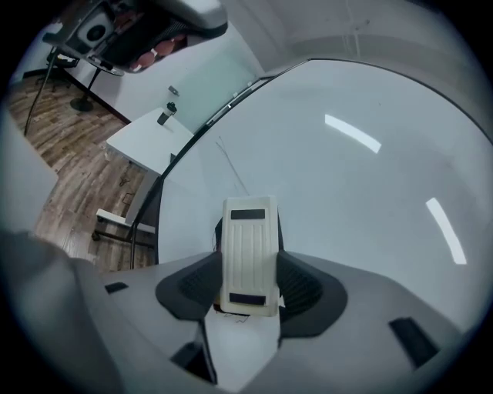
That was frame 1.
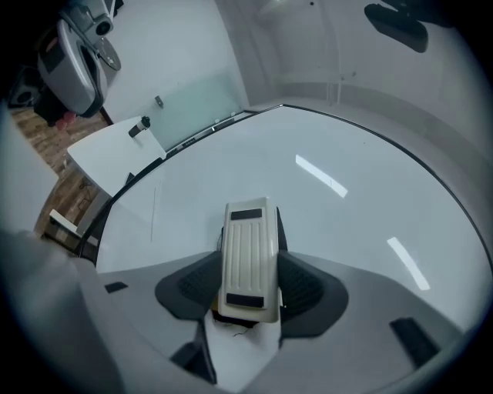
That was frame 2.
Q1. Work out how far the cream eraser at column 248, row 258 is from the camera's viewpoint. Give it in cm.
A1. Approx. 9.0 cm.

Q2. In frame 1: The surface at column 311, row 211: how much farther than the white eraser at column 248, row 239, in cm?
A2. Approx. 2.5 cm.

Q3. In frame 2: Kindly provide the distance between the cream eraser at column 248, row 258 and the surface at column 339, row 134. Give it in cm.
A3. Approx. 30.6 cm.

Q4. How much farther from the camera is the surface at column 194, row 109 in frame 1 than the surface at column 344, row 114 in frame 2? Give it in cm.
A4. 66.9 cm.

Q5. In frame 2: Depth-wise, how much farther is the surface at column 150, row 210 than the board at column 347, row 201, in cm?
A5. Approx. 9.1 cm.

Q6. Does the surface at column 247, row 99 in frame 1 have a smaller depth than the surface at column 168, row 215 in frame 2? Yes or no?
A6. No.

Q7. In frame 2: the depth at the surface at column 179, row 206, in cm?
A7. Approx. 19.3 cm.

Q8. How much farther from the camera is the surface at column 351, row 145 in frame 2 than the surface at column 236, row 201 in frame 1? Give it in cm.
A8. 6.9 cm.

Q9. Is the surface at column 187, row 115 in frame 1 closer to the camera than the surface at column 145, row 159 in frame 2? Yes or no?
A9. No.

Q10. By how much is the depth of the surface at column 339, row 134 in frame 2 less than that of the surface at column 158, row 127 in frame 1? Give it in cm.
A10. 50.5 cm.

